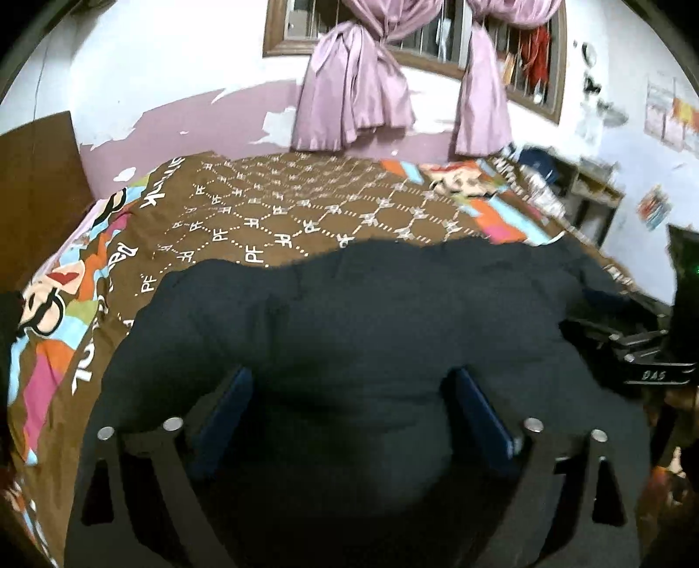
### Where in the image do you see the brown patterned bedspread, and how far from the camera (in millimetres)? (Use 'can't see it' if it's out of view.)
(305, 209), 499 millimeters

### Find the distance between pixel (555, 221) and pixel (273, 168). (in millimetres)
1098 millimeters

